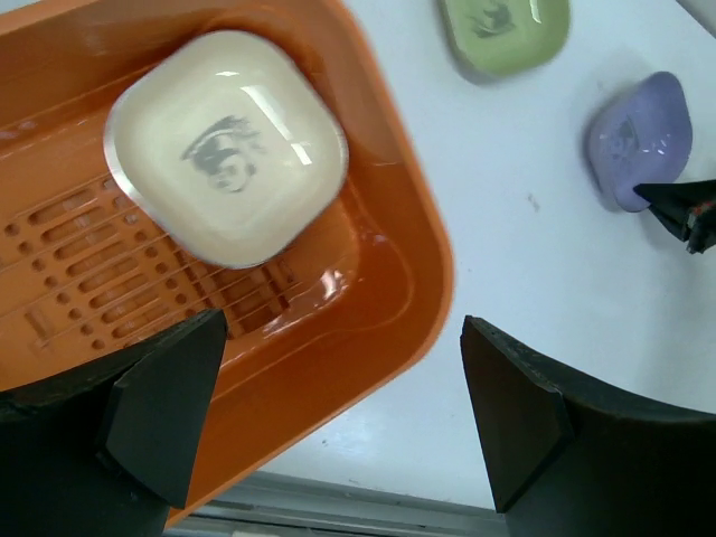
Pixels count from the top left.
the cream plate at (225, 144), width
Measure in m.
0.144 m.
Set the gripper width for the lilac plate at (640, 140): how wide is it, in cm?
14.3 cm.
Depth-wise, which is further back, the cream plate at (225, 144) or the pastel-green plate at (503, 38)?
The pastel-green plate.
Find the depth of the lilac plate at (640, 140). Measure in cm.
55.5 cm.
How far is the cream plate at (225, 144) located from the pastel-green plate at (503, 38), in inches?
13.2 in.
